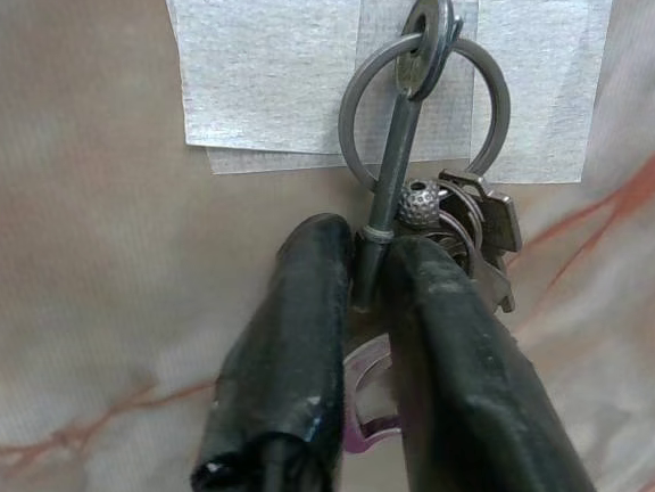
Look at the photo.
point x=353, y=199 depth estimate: 10.6 cm.
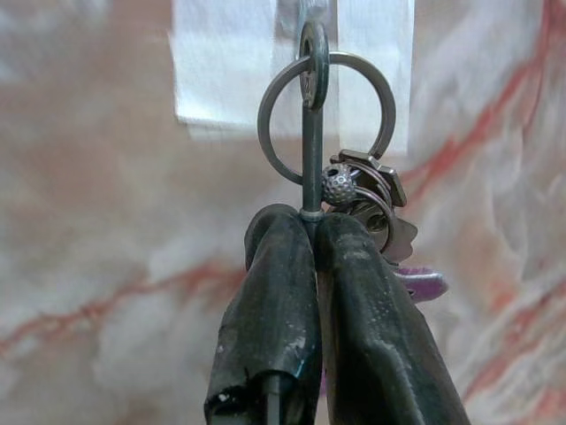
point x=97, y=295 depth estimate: 14.3 cm.
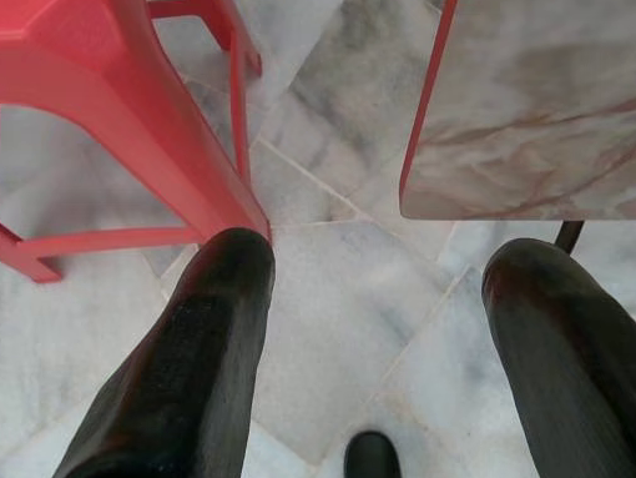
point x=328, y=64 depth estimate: 78.5 cm.
